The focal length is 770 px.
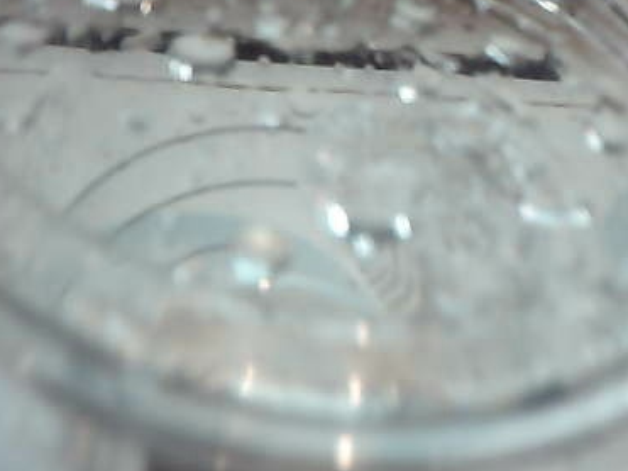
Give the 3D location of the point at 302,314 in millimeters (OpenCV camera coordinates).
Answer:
(-3, 21, 206)

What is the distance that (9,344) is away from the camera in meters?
0.183

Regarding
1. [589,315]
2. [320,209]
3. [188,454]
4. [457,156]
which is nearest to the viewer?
[188,454]

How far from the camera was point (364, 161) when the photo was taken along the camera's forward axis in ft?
0.822

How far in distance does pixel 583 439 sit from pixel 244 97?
0.155m

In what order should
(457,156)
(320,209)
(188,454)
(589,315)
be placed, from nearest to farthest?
(188,454), (589,315), (320,209), (457,156)

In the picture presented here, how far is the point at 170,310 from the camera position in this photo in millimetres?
199

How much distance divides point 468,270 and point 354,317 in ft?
0.132

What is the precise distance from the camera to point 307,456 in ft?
0.558

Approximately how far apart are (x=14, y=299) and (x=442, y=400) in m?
0.106

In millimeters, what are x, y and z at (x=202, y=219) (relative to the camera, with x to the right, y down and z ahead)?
(-32, -5, 227)

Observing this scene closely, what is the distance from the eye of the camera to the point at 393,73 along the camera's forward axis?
0.284m

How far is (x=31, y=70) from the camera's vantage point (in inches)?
10.12

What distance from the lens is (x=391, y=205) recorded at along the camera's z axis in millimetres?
238

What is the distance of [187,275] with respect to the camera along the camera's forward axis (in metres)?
0.210

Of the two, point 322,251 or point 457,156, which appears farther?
point 457,156

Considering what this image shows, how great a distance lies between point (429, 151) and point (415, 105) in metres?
0.024

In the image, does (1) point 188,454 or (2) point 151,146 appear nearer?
(1) point 188,454

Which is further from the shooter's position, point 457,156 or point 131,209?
point 457,156

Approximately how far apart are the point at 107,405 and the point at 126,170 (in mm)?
84

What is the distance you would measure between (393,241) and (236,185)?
0.051 m

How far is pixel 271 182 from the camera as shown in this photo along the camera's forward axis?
24.0 cm

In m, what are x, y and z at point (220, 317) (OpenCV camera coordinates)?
(-0.024, 0.021, 0.201)
